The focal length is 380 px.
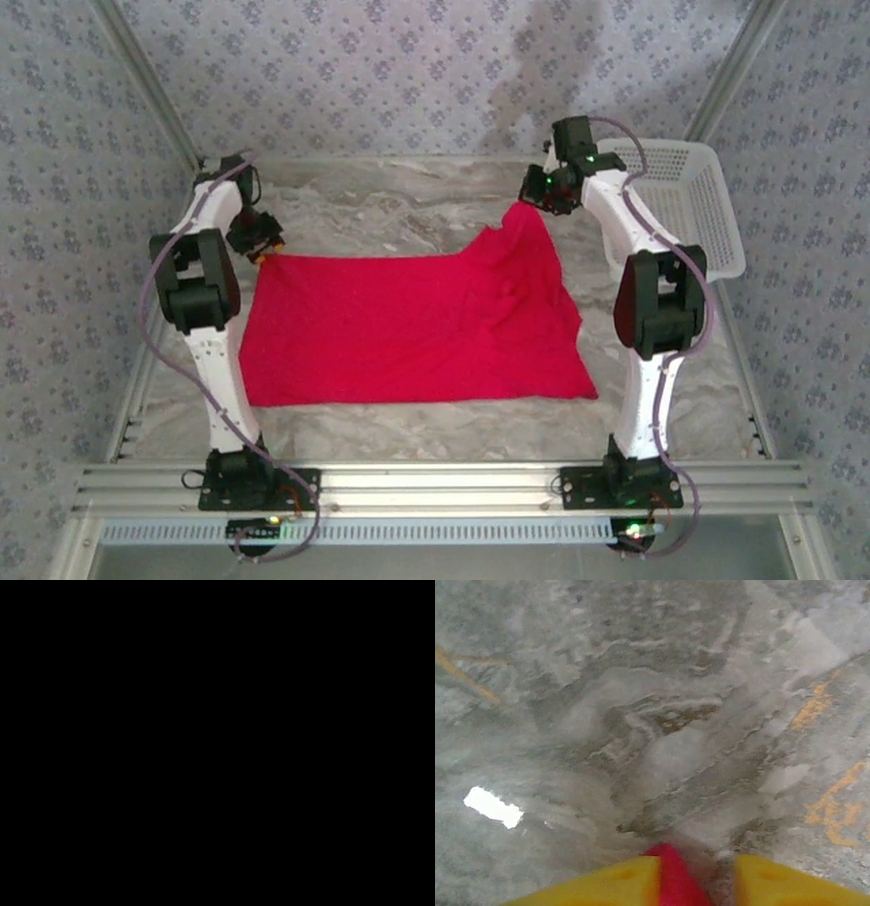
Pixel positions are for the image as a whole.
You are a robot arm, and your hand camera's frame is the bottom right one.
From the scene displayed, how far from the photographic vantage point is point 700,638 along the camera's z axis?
73mm

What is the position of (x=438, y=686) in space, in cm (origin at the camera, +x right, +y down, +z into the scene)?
(-4.1, -1.1, 7.7)

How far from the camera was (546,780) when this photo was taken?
85 millimetres

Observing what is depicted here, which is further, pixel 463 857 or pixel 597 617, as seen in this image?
pixel 463 857

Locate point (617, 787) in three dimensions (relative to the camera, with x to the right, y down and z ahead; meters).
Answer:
(-0.008, 0.010, 0.086)

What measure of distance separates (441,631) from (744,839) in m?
0.077

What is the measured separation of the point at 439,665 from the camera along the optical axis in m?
0.075

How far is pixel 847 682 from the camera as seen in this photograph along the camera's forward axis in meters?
0.076

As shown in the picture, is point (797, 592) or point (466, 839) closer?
point (797, 592)

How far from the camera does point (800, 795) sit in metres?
0.087

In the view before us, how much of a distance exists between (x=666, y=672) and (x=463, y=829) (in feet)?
0.189

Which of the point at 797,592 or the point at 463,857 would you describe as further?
the point at 463,857

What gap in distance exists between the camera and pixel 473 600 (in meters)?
0.071

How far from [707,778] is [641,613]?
0.038 meters

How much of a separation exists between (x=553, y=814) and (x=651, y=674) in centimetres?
3.9

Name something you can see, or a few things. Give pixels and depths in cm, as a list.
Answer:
- marbled table (666, 644): 7.3 cm

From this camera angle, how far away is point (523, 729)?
0.264ft

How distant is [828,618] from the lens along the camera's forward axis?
0.071m
